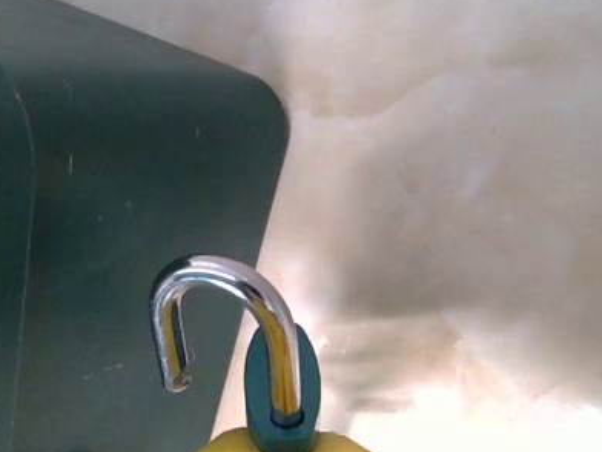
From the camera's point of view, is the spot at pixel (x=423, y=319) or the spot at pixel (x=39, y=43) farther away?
spot at pixel (x=423, y=319)
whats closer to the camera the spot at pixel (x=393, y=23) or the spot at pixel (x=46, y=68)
spot at pixel (x=46, y=68)
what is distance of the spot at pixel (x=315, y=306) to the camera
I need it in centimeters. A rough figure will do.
13
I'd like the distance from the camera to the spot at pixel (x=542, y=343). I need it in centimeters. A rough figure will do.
10
